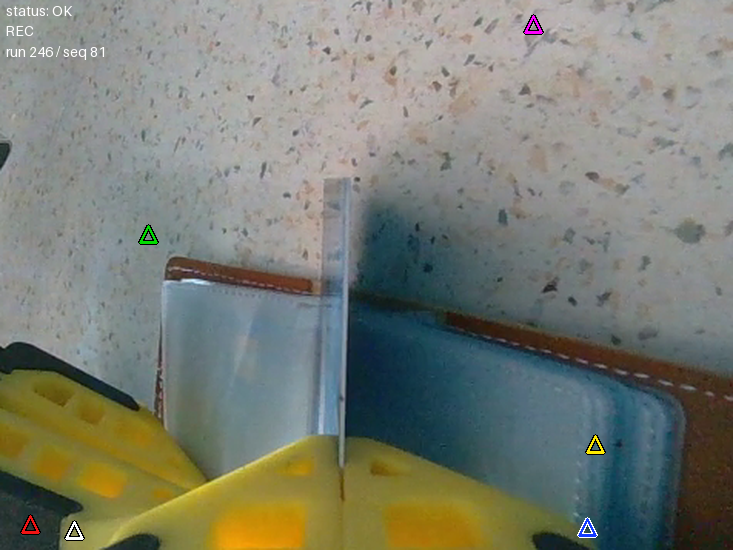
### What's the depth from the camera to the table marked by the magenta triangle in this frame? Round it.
roughly 11 cm

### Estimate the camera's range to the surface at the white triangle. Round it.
roughly 12 cm

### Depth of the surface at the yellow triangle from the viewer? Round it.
roughly 9 cm

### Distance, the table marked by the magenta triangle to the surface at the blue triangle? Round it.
roughly 8 cm

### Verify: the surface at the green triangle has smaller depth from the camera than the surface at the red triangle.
no

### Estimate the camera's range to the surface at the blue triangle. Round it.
roughly 9 cm

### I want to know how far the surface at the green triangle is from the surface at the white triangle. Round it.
roughly 11 cm

